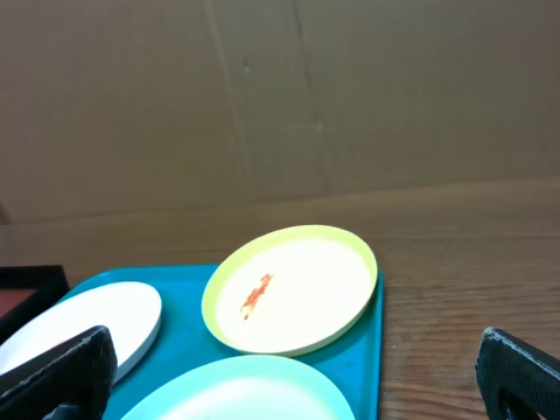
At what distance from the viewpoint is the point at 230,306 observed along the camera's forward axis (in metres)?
0.408

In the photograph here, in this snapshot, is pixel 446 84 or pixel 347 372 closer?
pixel 347 372

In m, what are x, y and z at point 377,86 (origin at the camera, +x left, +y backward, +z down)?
(-0.146, -0.557, -0.183)

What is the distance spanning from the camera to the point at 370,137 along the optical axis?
0.592 m

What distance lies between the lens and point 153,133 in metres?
0.718

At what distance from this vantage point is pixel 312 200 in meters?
0.649

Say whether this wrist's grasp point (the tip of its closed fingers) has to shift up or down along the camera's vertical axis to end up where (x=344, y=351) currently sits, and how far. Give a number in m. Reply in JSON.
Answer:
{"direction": "down", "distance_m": 0.088}

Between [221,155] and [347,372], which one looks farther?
[221,155]

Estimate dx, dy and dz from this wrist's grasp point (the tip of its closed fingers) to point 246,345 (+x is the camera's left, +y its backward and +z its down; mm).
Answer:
(34, -256, 91)

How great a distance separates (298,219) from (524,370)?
517 millimetres

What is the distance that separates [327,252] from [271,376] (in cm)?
17.1

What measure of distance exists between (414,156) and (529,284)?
284mm

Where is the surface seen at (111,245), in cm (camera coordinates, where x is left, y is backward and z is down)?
(29.5, -67.3, 6.2)

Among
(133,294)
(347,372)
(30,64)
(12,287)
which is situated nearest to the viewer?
(347,372)

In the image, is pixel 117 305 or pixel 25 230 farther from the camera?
pixel 25 230

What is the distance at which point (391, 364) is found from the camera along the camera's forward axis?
305mm

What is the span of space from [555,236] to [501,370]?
1.313 ft

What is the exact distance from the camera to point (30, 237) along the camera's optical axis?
821 millimetres

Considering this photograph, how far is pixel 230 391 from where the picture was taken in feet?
1.012

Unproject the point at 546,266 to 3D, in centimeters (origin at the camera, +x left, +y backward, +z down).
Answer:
(-26.1, -35.7, 5.5)

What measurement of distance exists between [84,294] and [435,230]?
17.71 inches

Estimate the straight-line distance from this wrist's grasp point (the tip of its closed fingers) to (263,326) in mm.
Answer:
293

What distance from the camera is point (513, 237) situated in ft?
1.353

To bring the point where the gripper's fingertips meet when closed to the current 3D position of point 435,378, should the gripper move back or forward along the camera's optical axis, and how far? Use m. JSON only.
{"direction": "forward", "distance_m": 0.188}

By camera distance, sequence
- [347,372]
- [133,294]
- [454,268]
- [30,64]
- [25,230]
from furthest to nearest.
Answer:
1. [25,230]
2. [30,64]
3. [133,294]
4. [454,268]
5. [347,372]

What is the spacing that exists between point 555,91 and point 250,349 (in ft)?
1.651

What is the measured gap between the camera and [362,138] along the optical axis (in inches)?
23.52
